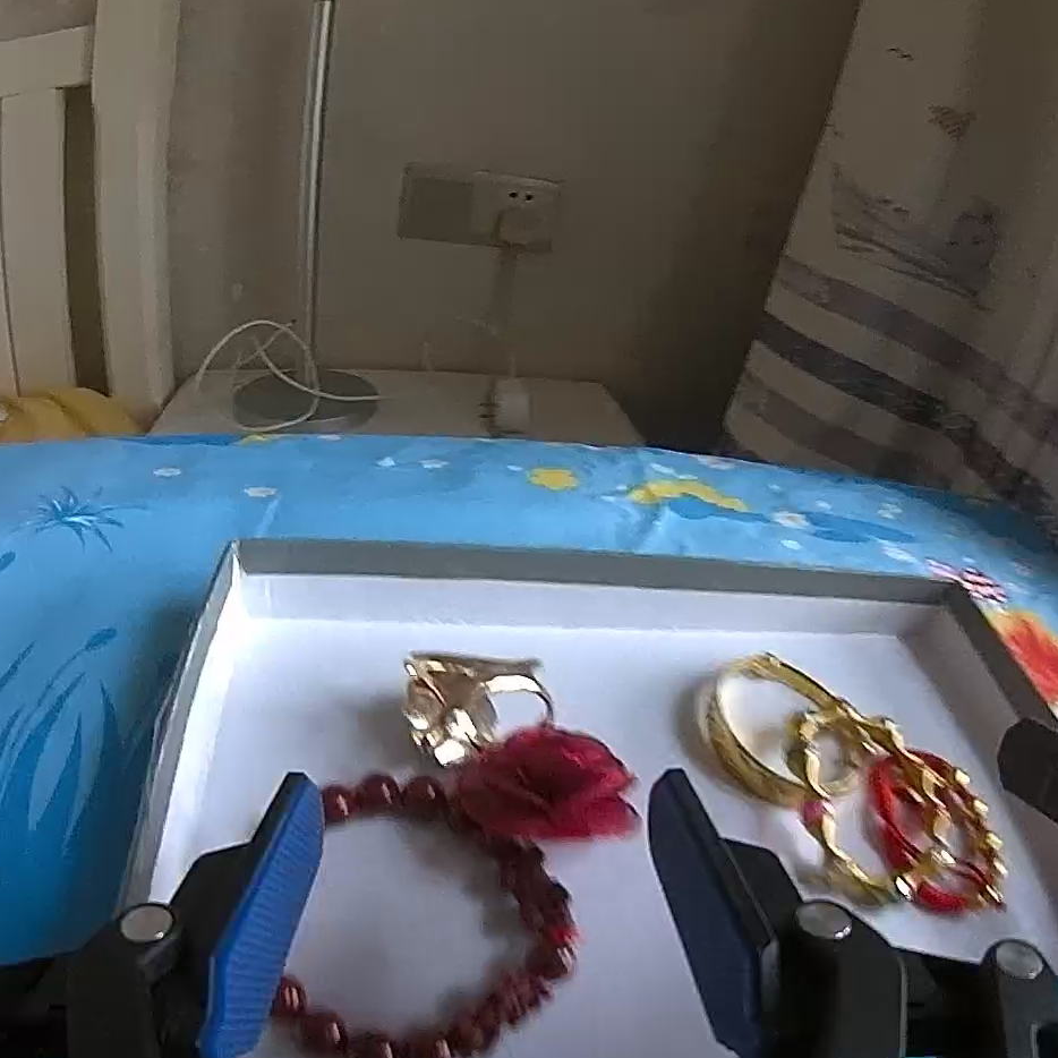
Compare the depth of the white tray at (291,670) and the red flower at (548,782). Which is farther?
white tray
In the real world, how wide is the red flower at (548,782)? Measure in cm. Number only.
2.9
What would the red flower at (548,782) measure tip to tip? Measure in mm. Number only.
45
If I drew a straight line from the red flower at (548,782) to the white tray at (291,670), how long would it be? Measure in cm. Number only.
9.0
